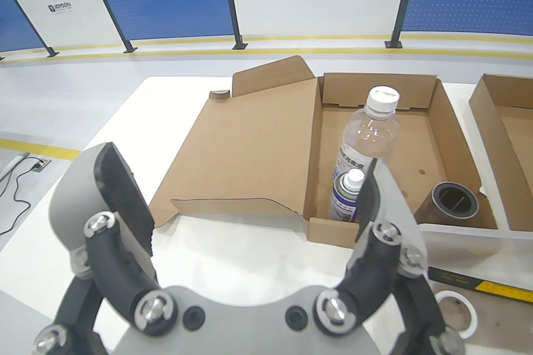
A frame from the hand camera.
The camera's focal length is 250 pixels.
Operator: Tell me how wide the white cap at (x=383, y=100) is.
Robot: about 1.1 inches
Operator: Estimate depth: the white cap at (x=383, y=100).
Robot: about 9.8 inches
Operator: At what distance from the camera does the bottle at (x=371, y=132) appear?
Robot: about 10.7 inches
